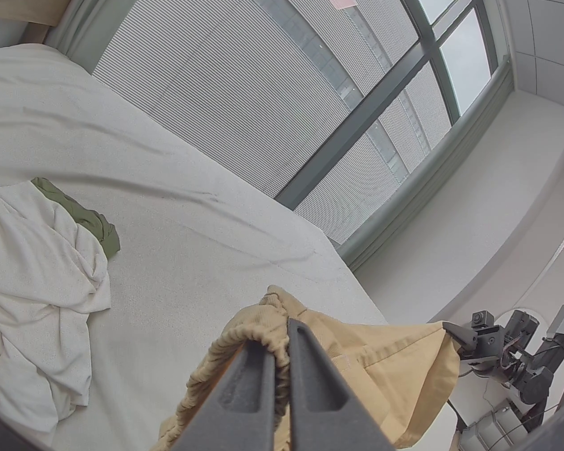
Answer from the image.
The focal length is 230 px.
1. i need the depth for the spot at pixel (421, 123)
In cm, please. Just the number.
154.5
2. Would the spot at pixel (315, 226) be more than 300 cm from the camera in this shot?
No
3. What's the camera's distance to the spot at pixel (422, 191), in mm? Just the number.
1793
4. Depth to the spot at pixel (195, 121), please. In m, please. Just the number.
1.082
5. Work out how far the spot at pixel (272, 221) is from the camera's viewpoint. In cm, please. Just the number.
103.2
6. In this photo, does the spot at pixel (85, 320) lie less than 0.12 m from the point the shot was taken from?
No
